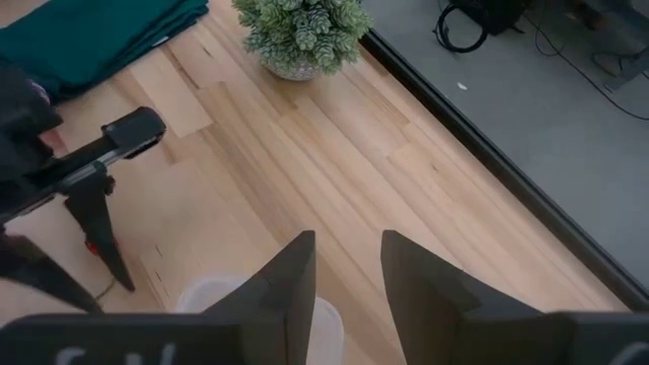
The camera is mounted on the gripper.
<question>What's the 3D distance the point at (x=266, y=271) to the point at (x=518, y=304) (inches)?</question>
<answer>Roughly 2.0 in.</answer>
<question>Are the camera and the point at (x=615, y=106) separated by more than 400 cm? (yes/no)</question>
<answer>No.</answer>
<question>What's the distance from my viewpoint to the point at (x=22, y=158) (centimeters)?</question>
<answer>Roughly 18.3 cm.</answer>
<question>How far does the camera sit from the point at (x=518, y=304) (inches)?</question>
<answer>Roughly 2.4 in.</answer>
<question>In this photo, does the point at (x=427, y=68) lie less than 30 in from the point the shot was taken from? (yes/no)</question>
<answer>No.</answer>
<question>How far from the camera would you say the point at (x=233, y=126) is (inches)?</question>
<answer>Roughly 14.7 in.</answer>
